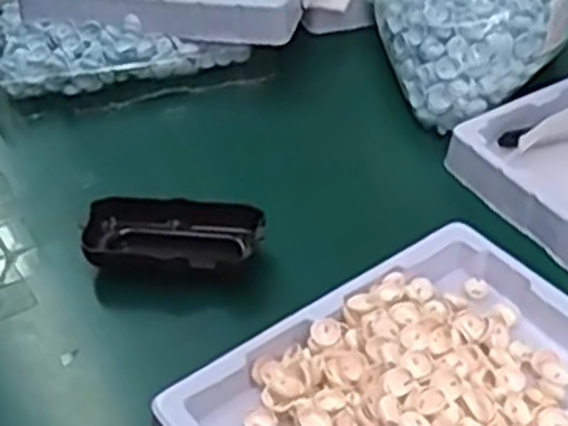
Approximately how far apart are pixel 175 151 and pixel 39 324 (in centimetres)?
19.7

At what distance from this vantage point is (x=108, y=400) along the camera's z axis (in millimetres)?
484

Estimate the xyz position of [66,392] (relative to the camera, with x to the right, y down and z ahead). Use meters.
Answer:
(-0.119, 0.098, 0.485)

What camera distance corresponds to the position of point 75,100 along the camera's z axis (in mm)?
689

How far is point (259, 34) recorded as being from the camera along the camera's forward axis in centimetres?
69.2

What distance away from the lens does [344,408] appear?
435 millimetres

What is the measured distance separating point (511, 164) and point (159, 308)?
241 mm

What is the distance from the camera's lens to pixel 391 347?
0.45m

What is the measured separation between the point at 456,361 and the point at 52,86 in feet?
1.27

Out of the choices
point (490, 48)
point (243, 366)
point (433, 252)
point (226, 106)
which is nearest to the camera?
point (243, 366)

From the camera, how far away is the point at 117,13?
697 millimetres

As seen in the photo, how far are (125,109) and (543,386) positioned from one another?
0.38 meters

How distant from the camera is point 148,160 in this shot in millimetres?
662

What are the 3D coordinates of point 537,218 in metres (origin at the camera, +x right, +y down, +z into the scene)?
(0.154, 0.004, 0.565)

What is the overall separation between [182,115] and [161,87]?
3.1 cm

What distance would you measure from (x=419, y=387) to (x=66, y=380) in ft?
0.64

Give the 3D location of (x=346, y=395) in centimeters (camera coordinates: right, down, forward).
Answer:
(3.0, 8.9, 44.0)

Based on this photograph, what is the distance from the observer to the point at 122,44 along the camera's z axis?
2.254 ft

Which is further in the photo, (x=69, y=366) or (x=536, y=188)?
(x=536, y=188)

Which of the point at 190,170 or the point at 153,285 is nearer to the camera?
the point at 153,285

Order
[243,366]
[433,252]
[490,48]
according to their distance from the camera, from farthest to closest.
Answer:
[490,48]
[433,252]
[243,366]

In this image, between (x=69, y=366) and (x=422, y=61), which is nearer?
(x=69, y=366)

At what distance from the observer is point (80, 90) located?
0.69 meters
